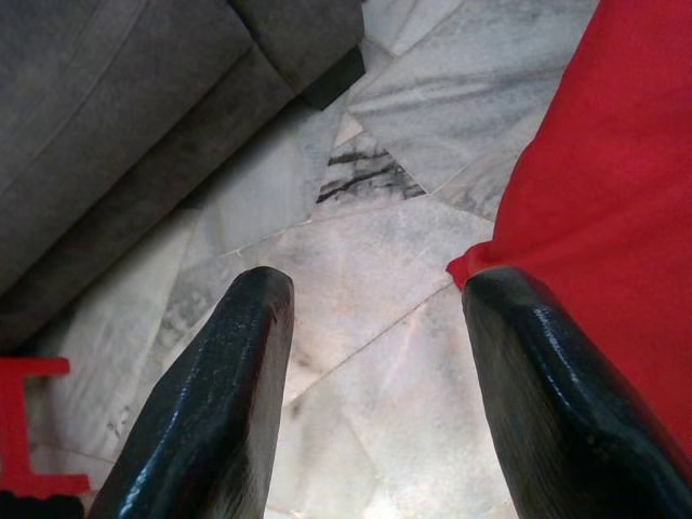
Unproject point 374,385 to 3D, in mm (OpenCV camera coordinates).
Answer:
(35, 180, 622)

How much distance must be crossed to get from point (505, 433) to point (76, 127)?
692 millimetres

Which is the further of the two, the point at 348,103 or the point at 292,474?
the point at 348,103

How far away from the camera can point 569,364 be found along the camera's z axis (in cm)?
6.3

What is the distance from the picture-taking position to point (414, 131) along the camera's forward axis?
2.422ft

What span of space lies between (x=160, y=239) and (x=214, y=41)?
45.4 cm

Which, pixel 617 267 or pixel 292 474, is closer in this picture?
pixel 617 267

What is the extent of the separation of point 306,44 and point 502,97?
0.327m

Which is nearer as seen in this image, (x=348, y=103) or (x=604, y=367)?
(x=604, y=367)

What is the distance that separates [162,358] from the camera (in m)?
0.807

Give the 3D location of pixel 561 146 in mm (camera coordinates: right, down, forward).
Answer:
(169, -90, 347)

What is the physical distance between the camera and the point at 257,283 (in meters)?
0.089

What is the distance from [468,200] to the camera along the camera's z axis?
653 millimetres

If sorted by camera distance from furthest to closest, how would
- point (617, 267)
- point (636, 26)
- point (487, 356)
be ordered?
point (617, 267) → point (636, 26) → point (487, 356)

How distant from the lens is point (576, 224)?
34.9 cm

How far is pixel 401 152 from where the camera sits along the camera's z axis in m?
0.735

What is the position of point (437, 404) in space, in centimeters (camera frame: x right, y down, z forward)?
(11.6, 19.3, 57.7)

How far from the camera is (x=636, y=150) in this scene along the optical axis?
29.6cm

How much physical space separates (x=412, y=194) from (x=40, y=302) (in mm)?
727

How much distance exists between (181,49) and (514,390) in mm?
660

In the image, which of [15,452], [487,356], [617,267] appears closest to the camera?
[487,356]

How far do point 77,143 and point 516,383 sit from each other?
0.706m

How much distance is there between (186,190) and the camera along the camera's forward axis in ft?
2.665
